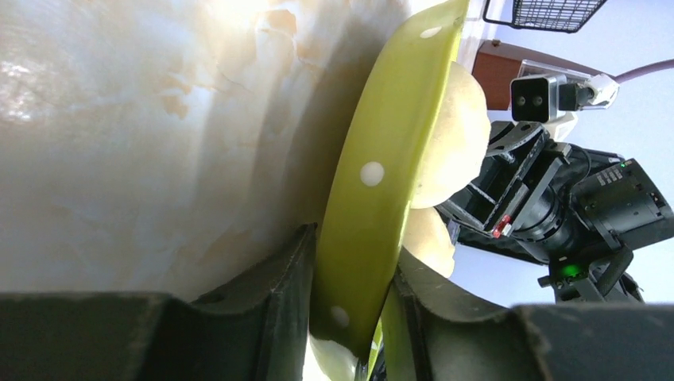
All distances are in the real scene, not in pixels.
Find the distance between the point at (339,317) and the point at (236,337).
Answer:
Roughly 2.3 in.
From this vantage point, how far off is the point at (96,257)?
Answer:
Roughly 2.8 in.
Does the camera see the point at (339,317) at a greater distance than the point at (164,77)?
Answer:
Yes.
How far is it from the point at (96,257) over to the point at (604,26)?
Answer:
Roughly 36.4 in.
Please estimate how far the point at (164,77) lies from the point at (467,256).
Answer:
Roughly 30.8 in.
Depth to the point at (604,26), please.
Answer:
Roughly 27.3 in.
